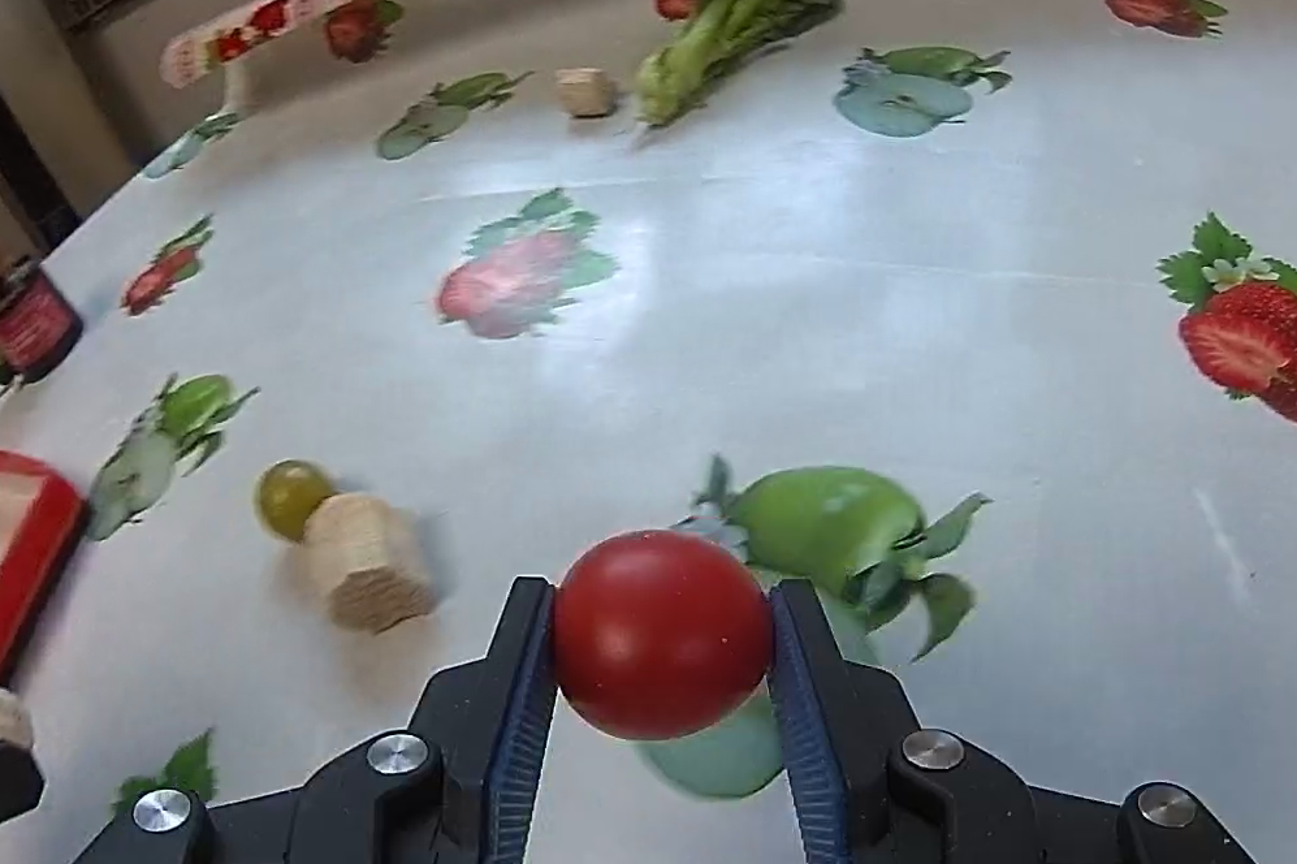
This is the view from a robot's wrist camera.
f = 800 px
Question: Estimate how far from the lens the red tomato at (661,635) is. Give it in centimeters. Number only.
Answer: 10.1

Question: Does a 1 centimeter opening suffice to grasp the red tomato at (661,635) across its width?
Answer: no

